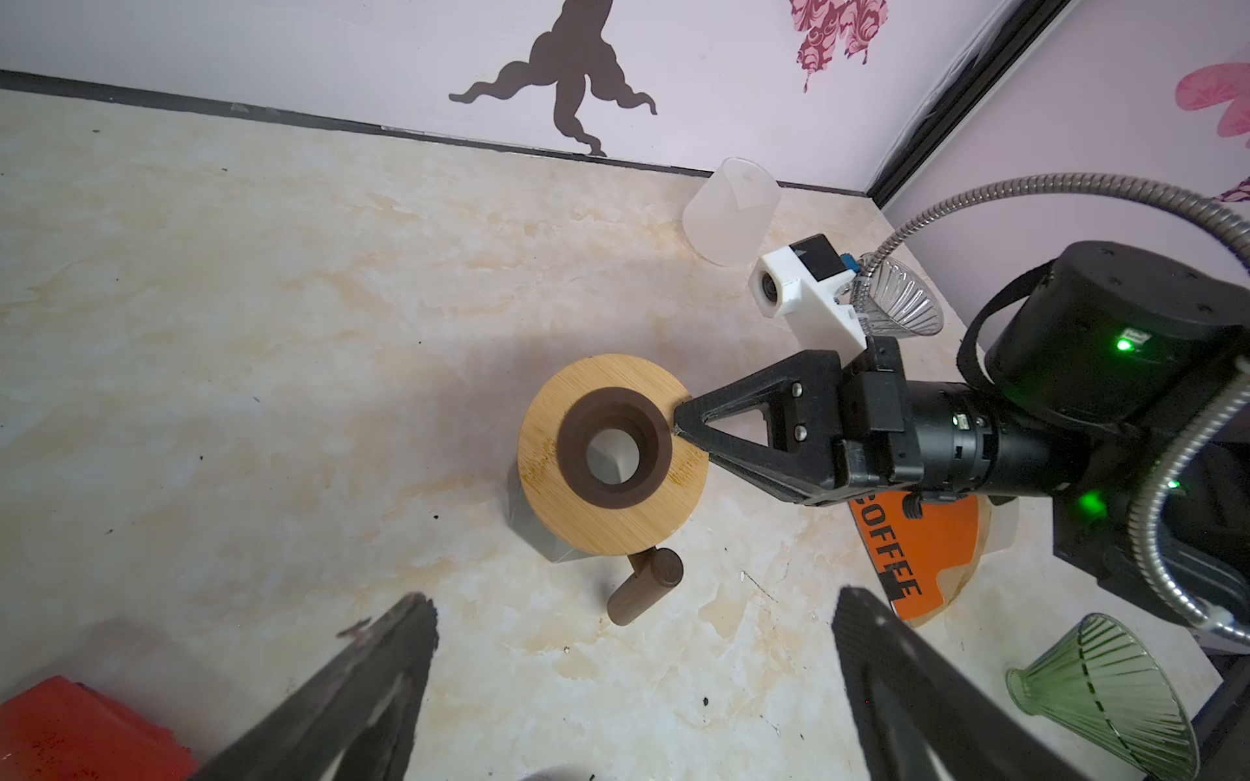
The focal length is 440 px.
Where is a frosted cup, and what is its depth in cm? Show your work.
Pixel: (730, 209)
Endpoints: (701, 187), (763, 238)
Size in pixels = sqrt((763 - 701)**2 + (238 - 187)**2) = 80 px
Real size ~ 9.0 cm
Depth = focal length * real size / size in pixels = 440 * 9.0 / 80 = 49.5 cm
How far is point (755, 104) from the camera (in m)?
0.622
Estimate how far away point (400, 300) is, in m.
0.363
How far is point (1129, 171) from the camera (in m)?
0.545
